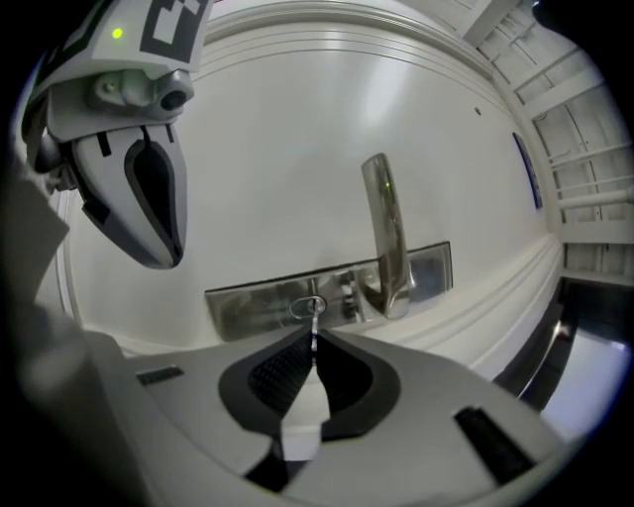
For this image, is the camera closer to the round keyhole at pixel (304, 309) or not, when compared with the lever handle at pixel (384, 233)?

no

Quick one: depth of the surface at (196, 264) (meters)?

It's 0.163 meters away.

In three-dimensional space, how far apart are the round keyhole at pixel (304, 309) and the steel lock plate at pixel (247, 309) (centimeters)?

6.8 centimeters or so.

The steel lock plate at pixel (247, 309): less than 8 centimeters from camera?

no

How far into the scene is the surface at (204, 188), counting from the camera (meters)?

Around 0.160 meters.

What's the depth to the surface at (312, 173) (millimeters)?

Somewhere near 166 millimeters.

